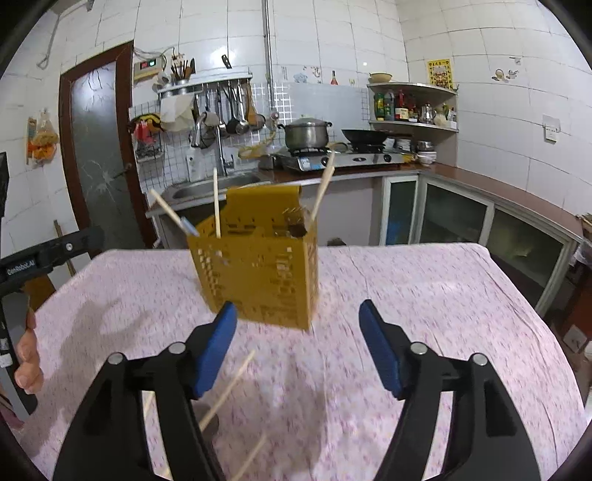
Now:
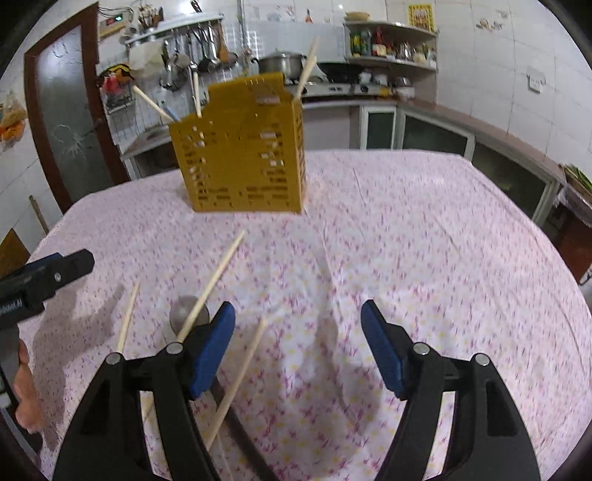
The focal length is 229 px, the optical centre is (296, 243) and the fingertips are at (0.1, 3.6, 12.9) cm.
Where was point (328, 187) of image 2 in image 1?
[339, 302]
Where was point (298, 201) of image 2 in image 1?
[306, 321]
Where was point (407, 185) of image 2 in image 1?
[416, 298]
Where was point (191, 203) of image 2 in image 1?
[208, 303]
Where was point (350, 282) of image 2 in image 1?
[341, 409]
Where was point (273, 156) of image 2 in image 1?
[284, 284]
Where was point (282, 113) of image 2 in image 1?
[294, 247]
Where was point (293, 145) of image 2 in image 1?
[304, 276]
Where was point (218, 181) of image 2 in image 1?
[233, 294]
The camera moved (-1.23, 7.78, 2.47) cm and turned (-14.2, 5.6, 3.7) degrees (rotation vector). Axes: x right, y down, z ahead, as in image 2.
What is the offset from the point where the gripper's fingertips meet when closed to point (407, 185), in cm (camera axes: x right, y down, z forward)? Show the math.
In image 1: (416, 298)
Lens distortion: too large to triangulate
Estimated depth ~ 30.3 cm
Right of the camera ~ 16.4 cm
Down from the camera ~ -8.5 cm
Offset = (right, down, depth) - fingertips = (16.4, -8.5, 30.3) - (0.1, 3.6, 12.9) = (16.3, -12.1, 17.4) cm
Would the fingertips close on that exact spot? no
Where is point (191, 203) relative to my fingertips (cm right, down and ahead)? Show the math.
In image 1: (208, 303)
Lens distortion: too large to triangulate
Estimated depth ~ 28.7 cm
Right of the camera ~ -14.5 cm
Down from the camera ~ -5.5 cm
Offset = (right, down, depth) - fingertips = (-14.5, -5.5, 28.7) - (0.1, 3.6, 12.9) = (-14.6, -9.1, 15.8) cm
Would the fingertips close on that exact spot? no
